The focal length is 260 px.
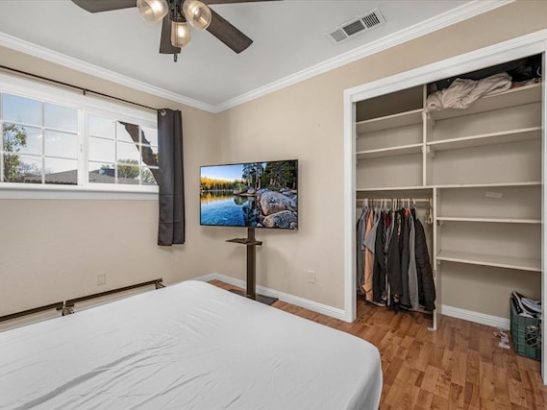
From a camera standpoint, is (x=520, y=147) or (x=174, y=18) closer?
(x=174, y=18)

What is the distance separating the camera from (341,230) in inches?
99.3

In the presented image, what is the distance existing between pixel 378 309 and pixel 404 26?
8.52 ft

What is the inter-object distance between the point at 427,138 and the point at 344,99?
84 centimetres

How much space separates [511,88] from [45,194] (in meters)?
3.91

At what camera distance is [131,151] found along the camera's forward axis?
2.91 metres

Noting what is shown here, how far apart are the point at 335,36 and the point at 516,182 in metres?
1.85

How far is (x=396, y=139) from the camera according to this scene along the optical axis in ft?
9.55

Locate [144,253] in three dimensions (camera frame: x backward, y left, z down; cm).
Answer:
(-291, 148, 56)

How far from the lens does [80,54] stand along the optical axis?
2.29 meters

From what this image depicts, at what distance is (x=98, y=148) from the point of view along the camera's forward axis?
2636 millimetres

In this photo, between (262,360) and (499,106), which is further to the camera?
(499,106)

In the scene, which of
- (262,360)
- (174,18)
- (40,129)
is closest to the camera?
(262,360)

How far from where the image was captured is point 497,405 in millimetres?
1514

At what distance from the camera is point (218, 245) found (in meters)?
3.62

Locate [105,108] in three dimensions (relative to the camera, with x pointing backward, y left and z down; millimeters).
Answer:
(-2626, 1757, -1011)

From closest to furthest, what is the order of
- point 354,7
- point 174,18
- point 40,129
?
point 174,18 → point 354,7 → point 40,129

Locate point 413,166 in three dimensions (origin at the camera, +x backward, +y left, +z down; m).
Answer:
(-2.82, -1.49, -0.41)

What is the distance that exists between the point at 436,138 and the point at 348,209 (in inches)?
46.5

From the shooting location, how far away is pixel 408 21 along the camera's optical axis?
200 cm

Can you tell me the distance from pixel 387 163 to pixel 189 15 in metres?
2.46

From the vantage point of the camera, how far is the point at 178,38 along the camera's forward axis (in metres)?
1.43

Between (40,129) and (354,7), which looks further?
(40,129)
